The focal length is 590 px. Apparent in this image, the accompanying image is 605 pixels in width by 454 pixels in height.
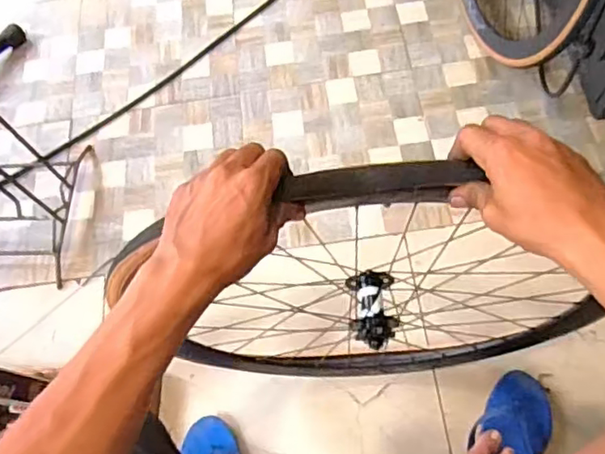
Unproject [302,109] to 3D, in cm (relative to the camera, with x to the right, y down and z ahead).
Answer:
(-0.2, -26.2, 128.9)

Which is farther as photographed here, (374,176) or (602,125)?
(602,125)

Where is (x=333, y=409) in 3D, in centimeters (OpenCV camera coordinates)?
(5.3, 31.2, 104.2)

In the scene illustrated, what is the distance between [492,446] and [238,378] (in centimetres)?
43.5

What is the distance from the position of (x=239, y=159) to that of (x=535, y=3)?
3.291 ft

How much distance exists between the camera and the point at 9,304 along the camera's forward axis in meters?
1.179

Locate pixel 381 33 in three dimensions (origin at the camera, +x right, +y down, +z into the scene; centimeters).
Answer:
(18.6, -45.9, 136.1)

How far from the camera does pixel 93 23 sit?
1.432m

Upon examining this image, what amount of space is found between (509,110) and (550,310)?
52.9 cm

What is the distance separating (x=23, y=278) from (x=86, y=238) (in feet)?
0.473

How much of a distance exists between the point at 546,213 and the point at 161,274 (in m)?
0.270

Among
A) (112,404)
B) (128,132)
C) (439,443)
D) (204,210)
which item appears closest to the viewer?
(112,404)

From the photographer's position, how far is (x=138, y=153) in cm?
128.7

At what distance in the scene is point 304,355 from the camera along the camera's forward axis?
37.90 inches

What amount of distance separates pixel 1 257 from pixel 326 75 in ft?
2.617

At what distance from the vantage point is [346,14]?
1394 mm

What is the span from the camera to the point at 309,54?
1353 millimetres

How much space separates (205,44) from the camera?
4.529 ft

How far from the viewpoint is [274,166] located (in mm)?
457

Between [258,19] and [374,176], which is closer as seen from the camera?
[374,176]

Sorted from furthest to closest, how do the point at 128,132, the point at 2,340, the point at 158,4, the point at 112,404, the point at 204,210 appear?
the point at 158,4 → the point at 128,132 → the point at 2,340 → the point at 204,210 → the point at 112,404

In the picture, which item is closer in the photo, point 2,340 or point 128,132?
point 2,340

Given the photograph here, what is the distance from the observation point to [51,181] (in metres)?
1.220
